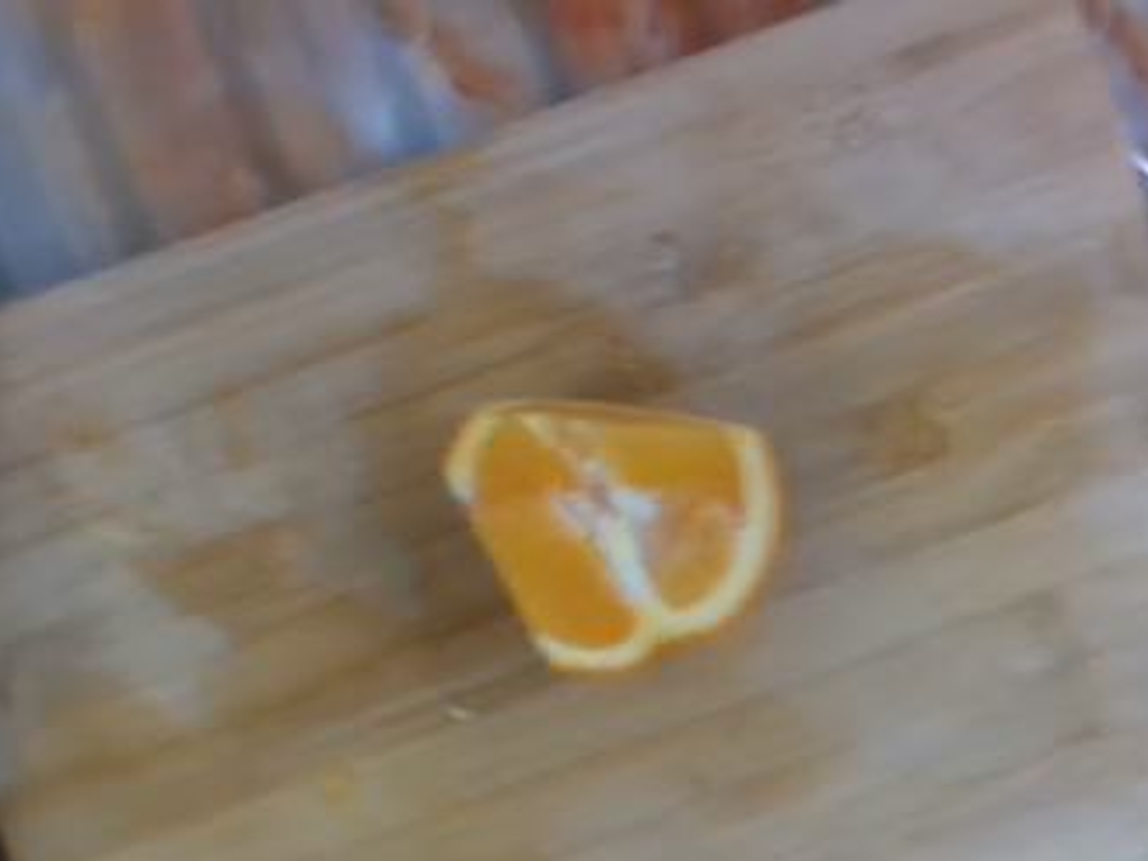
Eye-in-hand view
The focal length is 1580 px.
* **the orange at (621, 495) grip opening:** 71 millimetres
